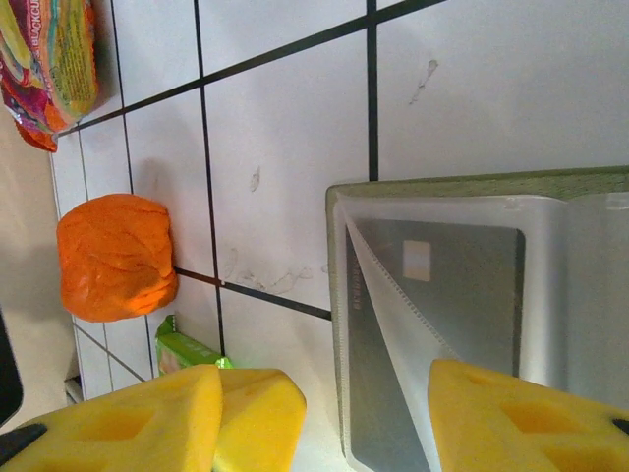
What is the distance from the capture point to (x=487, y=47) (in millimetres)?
97

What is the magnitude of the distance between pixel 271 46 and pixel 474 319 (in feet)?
0.40

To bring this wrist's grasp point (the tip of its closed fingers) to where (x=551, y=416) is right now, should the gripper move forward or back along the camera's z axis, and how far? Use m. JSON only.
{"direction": "back", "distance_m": 0.024}

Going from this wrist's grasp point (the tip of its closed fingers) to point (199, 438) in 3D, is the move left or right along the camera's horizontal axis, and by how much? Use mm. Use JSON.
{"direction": "left", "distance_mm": 26}

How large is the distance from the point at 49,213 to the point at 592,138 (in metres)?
0.54

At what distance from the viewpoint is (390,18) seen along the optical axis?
0.11 meters

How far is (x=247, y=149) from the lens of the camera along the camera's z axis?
17.0cm

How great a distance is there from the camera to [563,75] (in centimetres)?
8.7

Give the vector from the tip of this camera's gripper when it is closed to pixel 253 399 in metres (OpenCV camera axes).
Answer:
(-0.021, 0.016, 0.030)

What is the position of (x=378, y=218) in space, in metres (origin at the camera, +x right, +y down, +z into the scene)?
(0.019, -0.006, 0.113)

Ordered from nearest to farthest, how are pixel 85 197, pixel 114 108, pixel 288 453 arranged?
1. pixel 288 453
2. pixel 114 108
3. pixel 85 197

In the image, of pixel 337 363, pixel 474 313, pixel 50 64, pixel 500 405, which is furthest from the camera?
pixel 50 64

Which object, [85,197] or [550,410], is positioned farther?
[85,197]

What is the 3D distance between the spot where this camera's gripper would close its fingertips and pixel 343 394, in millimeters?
52

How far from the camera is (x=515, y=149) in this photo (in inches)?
3.77

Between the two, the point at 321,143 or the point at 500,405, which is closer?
the point at 500,405

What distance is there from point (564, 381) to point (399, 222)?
53mm

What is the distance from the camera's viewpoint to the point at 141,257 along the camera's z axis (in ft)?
0.69

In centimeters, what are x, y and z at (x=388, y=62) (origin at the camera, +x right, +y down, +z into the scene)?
(2.2, -5.3, 11.6)

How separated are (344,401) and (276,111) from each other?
0.11m

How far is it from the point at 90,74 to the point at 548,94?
0.25 metres

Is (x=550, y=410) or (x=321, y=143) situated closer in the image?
(x=550, y=410)

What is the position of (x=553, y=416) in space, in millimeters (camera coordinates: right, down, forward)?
(43, 31, 68)

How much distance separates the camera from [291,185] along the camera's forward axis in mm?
153

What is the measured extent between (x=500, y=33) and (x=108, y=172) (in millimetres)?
280

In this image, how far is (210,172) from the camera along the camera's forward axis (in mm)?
193

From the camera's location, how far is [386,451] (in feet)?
0.42
